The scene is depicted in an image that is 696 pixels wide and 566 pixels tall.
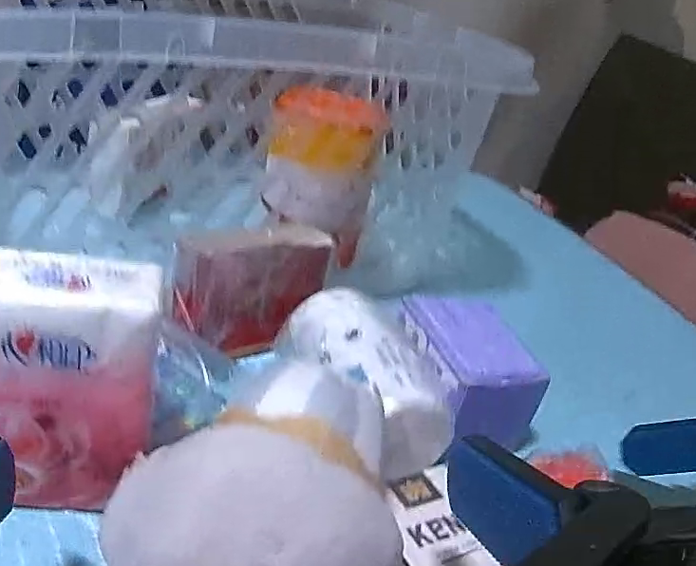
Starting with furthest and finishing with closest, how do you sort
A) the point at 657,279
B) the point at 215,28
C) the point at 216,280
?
the point at 657,279, the point at 216,280, the point at 215,28

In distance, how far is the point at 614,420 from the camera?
0.299m

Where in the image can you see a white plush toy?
(253, 534)

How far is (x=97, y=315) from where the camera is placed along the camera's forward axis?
16.1 cm

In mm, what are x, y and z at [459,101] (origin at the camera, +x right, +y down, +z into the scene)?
(49, -77, 297)

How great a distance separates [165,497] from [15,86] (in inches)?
5.68

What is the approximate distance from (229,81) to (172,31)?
3.1cm

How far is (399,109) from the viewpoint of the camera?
0.283 metres

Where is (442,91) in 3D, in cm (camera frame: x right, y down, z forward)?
(4.1, -7.9, 28.7)

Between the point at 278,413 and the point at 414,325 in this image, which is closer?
the point at 278,413

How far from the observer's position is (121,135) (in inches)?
9.14

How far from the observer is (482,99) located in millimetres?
303

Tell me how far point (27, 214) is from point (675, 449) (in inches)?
9.49

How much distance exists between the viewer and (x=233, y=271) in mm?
254

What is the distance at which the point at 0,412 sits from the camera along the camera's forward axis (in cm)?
16.5

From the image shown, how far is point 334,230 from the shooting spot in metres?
0.306

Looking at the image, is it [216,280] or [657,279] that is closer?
[216,280]

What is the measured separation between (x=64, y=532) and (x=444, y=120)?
0.725 ft
